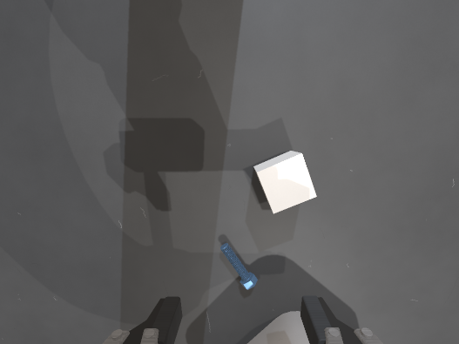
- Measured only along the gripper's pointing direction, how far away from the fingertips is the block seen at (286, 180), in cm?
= 3.5
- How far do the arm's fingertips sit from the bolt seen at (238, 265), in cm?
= 5.5
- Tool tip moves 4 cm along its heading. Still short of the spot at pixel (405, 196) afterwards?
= Yes.
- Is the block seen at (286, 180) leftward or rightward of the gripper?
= right
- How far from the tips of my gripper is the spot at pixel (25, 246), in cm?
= 19.5
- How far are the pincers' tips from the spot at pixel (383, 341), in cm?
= 18.6
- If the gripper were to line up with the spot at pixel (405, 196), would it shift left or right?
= right
